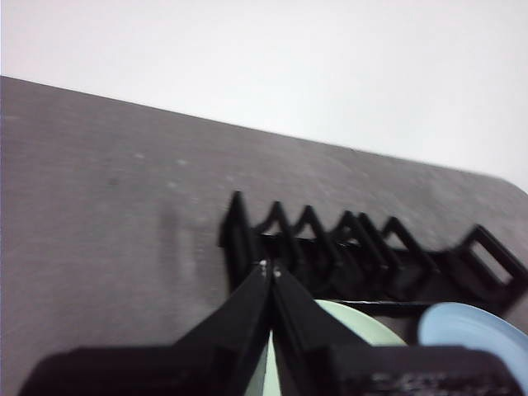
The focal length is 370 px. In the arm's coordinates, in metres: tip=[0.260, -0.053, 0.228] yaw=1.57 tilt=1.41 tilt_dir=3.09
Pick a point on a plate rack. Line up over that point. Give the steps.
Plate rack: at (363, 256)
Where the gripper would land: below the image
Offset right in the image: about 0.186 m
Offset up in the image: about 0.297 m
Image right, in the arm's axes = (cos(yaw), sin(yaw)) = (cos(1.57), sin(1.57)) = (0.001, 1.000)
Image up, in the arm's axes = (-sin(yaw), cos(yaw)) = (-1.000, 0.001)
Move = offset right * image right + offset up * image up = 0.186 * (0.001, 1.000) + 0.297 * (-1.000, 0.001) = (-0.297, 0.186) m
Target = tip + move = (0.260, -0.053) + (-0.297, 0.186) = (-0.037, 0.133) m
Length of the move = sqrt((-0.297)^2 + 0.186^2) = 0.350 m
Lined up already (within 0.02 m)? 0.350 >= 0.02, so no
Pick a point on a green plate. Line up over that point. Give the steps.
Green plate: at (361, 324)
Where the gripper would land: below the image
Offset right in the image: about 0.168 m
Offset up in the image: about 0.196 m
Image right, in the arm's axes = (cos(yaw), sin(yaw)) = (cos(1.57), sin(1.57)) = (0.001, 1.000)
Image up, in the arm's axes = (-sin(yaw), cos(yaw)) = (-1.000, 0.001)
Move = offset right * image right + offset up * image up = 0.168 * (0.001, 1.000) + 0.196 * (-1.000, 0.001) = (-0.196, 0.168) m
Target = tip + move = (0.260, -0.053) + (-0.196, 0.168) = (0.064, 0.115) m
Length of the move = sqrt((-0.196)^2 + 0.168^2) = 0.258 m
Lined up already (within 0.02 m)? 0.258 >= 0.02, so no
